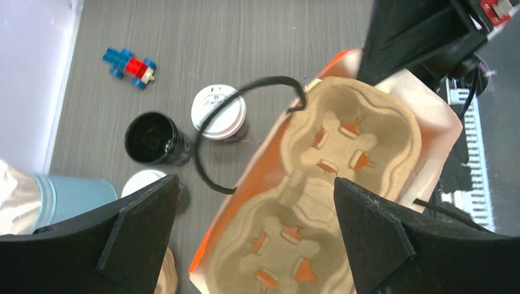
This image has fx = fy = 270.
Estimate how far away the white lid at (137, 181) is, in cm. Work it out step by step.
Physical size ≈ 6.4 cm
Edge pixels: (122, 189), (159, 170)
Size in pixels = sqrt((159 - 122)^2 + (189 - 170)^2) = 42 px
Distance from the camera = focal length * physical size / size in pixels = 270 * 6.4 / 42 = 41.1 cm
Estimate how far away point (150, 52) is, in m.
0.587
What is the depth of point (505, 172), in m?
0.413
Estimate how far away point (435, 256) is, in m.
0.063
